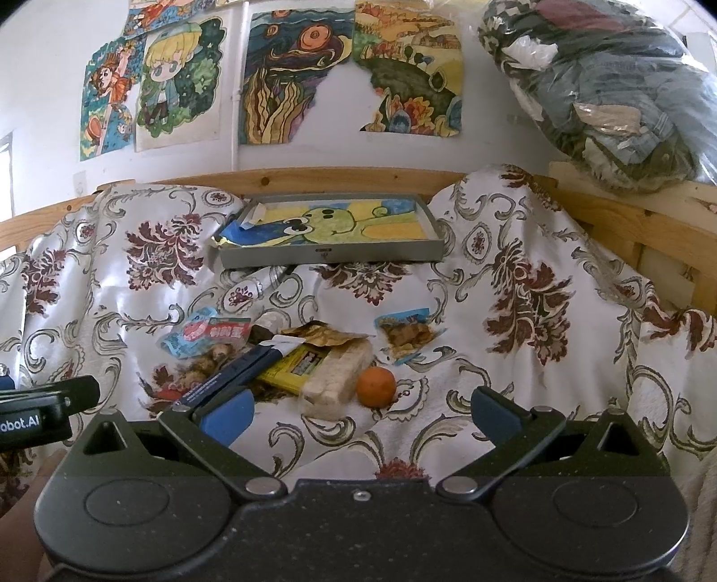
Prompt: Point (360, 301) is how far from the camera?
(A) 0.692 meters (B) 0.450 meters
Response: B

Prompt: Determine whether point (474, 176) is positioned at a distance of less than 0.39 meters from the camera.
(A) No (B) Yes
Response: A

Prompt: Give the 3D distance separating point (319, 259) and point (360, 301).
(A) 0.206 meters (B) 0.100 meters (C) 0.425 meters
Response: B

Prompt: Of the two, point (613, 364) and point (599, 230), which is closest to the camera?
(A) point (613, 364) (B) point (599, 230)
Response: A

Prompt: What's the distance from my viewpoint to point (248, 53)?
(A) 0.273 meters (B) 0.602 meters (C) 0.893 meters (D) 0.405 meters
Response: B

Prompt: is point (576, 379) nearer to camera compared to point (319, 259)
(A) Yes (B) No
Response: A

